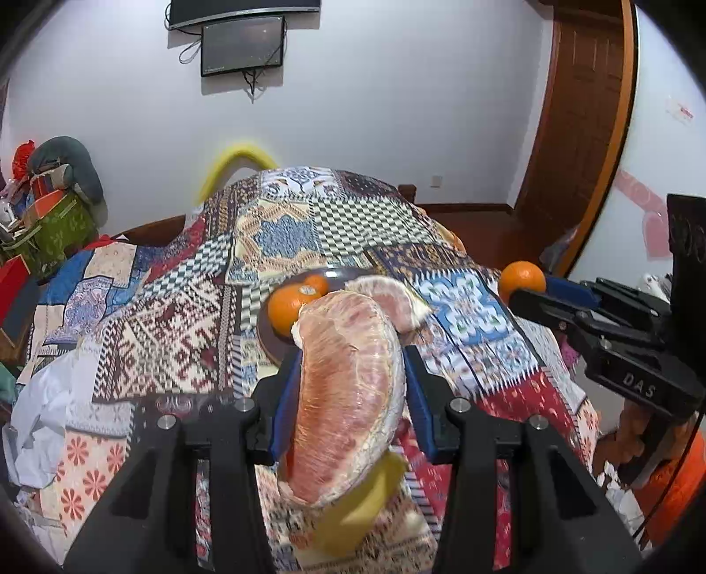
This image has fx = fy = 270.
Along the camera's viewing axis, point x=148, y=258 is seventy-two centimetres out.
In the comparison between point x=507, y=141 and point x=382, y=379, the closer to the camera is point x=382, y=379.
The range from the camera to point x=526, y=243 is one hundred seventy-five centimetres.
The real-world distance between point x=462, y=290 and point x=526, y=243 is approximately one hundred eighty centimetres.
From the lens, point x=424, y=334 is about thirty-three centimetres away.
